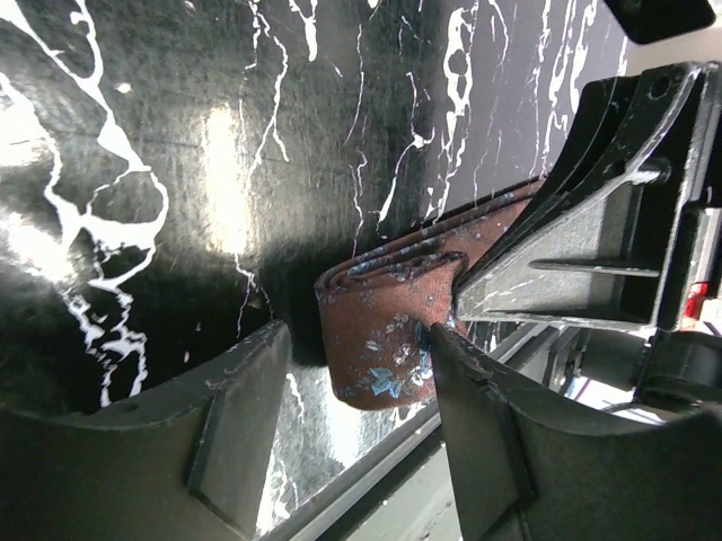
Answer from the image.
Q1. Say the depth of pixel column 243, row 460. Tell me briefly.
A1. About 3.9in from the camera.

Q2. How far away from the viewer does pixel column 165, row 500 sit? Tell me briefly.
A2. About 2.4in.

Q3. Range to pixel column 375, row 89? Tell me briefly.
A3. Around 6.3in.

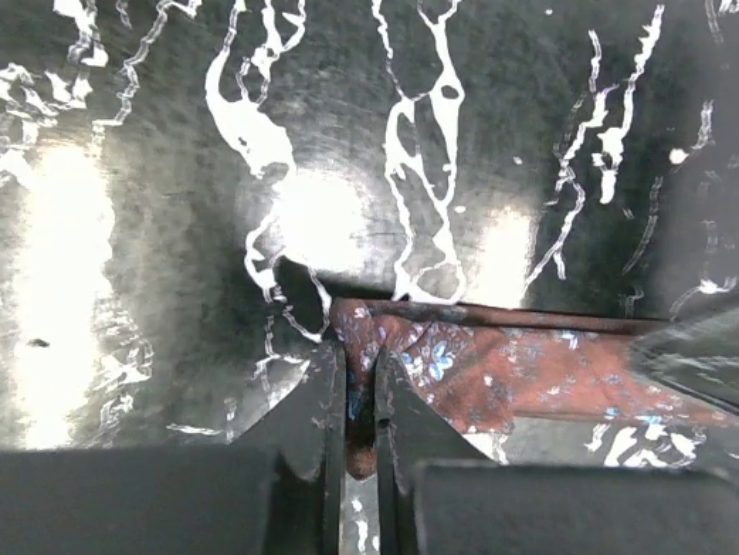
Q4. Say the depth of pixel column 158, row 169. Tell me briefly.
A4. About 6.2in from the camera.

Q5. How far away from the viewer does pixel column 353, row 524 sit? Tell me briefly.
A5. About 7.9in.

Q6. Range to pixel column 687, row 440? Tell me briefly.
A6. Around 9.4in.

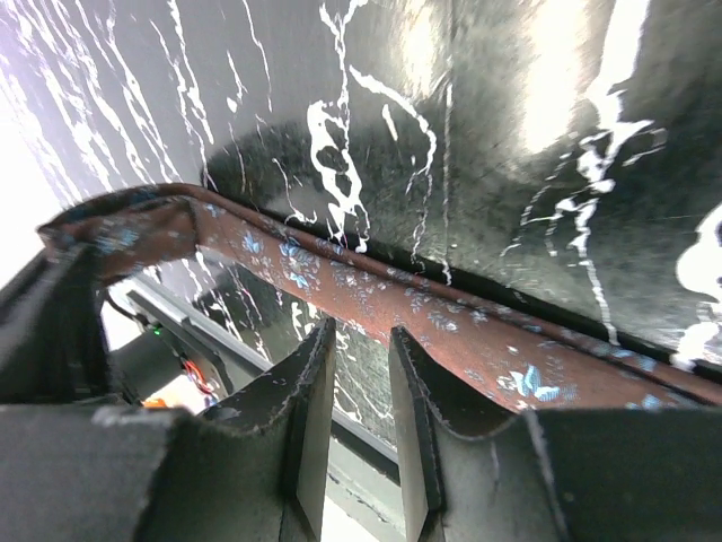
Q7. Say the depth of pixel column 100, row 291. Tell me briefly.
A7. About 9.0in from the camera.

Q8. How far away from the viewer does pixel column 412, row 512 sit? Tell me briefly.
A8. About 3.5in.

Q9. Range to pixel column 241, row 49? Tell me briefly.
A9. Around 6.8in.

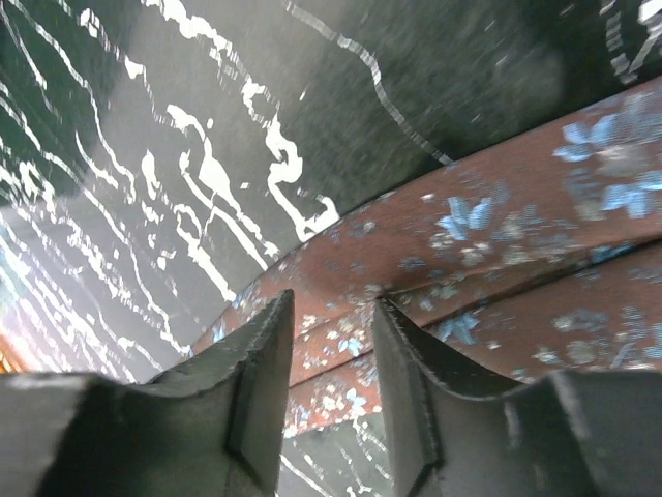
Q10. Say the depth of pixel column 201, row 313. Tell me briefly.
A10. About 9.0in from the camera.

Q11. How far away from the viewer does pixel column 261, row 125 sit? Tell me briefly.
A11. About 6.1in.

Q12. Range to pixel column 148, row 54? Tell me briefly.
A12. Around 6.8in.

